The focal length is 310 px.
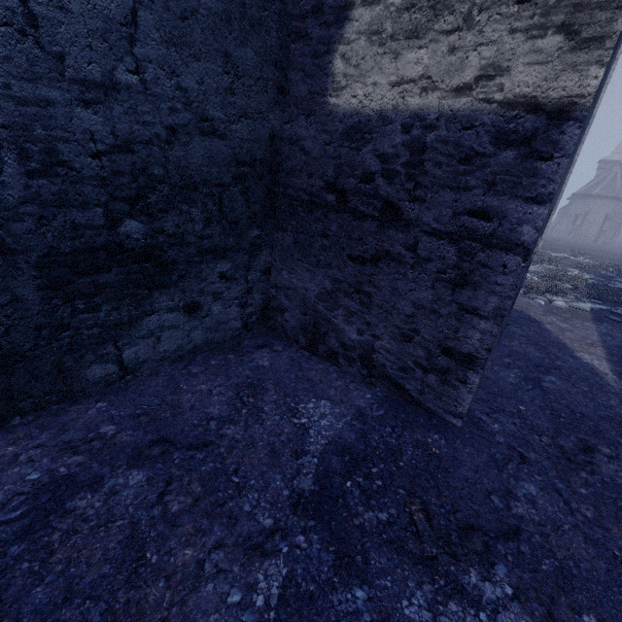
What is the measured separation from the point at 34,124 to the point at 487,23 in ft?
9.64

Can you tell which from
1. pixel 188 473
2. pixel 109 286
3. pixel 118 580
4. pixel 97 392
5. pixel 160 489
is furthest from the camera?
pixel 97 392

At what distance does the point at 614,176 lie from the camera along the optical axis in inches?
1950

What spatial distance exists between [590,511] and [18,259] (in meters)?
4.21

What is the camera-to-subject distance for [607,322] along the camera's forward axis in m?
6.96

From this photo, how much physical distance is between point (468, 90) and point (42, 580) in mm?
3772

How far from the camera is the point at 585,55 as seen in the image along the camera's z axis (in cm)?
186

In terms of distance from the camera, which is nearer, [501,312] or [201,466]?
[201,466]

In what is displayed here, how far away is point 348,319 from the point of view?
3.30 m

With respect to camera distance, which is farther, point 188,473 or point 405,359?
point 405,359

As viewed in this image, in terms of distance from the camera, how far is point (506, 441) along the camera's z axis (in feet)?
9.09

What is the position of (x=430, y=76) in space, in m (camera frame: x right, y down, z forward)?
(0.90, -1.78, 2.36)

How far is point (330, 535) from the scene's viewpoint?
1.80 m

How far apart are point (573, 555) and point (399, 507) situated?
105 cm

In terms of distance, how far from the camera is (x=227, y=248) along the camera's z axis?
319 centimetres

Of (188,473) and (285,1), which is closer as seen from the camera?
(188,473)

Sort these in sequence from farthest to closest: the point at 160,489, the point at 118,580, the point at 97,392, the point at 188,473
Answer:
the point at 97,392, the point at 188,473, the point at 160,489, the point at 118,580

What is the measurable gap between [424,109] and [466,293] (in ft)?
4.90

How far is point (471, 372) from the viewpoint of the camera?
8.74 feet

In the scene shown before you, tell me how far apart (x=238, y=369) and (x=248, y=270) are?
43.6 inches

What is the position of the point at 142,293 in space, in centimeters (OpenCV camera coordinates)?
(-143, -15, 265)

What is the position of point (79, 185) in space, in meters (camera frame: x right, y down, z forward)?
(-1.54, -0.84, 2.07)

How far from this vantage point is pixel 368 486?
7.02 ft
